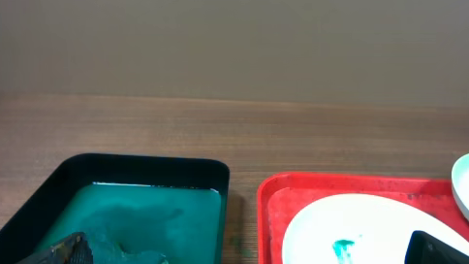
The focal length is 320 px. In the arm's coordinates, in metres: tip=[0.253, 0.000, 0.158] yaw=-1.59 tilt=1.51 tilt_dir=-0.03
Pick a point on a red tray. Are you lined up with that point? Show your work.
Red tray: pixel (292, 189)
Going straight down, the gripper lands: below the image
Gap right in the image ~ 0.062 m
Gap up in the image ~ 0.234 m
Image right, in the arm's axes = (cos(yaw), sin(yaw)) = (cos(-1.59), sin(-1.59)) = (-0.019, -1.000)
Image up, in the arm's axes = (-sin(yaw), cos(yaw)) = (1.000, -0.019)
Move = gap right * image right + gap up * image up = 0.062 * (-0.019, -1.000) + 0.234 * (1.000, -0.019) = (0.233, -0.066) m
New position = tip + move = (0.253, 0.000) + (0.233, -0.066) = (0.486, -0.066) m
Length of the move = sqrt(0.233**2 + (-0.066)**2) = 0.242 m
Lined up (within 0.02 m)? 0.242 >= 0.02, so no
